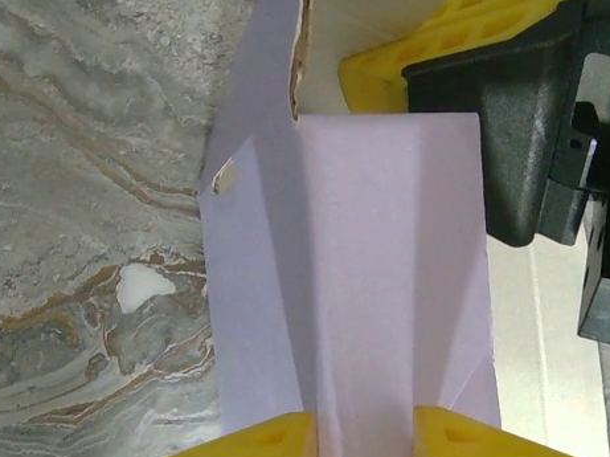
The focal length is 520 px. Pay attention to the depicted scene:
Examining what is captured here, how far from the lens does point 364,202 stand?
9.2cm

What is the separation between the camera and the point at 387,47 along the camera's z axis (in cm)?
13.6

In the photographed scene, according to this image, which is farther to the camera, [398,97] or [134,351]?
[134,351]

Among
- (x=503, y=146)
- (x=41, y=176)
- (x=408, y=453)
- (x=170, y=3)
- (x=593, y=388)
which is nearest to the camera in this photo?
(x=408, y=453)

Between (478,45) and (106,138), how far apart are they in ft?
0.506

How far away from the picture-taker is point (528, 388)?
278 millimetres

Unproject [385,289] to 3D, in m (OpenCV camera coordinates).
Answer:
(0.014, 0.011, 0.091)

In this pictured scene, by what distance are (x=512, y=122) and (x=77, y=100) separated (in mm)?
168

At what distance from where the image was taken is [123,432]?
0.205 m

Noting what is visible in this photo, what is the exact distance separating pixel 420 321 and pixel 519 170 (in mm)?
50

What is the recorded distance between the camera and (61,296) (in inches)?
7.96

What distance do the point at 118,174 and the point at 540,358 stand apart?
23.9 centimetres

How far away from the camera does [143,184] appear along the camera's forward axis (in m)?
0.217

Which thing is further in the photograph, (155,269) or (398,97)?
(155,269)

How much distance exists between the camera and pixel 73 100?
21.0 centimetres

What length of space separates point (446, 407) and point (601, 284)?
45 mm

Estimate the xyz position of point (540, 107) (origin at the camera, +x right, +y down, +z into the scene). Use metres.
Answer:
(0.050, -0.025, 0.106)

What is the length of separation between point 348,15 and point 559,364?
24.9 centimetres

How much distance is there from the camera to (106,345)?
0.676 ft

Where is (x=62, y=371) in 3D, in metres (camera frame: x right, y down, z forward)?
(-0.090, 0.053, 0.200)

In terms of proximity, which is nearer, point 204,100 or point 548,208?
point 548,208

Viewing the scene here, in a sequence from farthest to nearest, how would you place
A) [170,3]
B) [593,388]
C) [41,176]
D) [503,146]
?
[593,388]
[170,3]
[41,176]
[503,146]

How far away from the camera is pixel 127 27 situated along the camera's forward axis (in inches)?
8.67
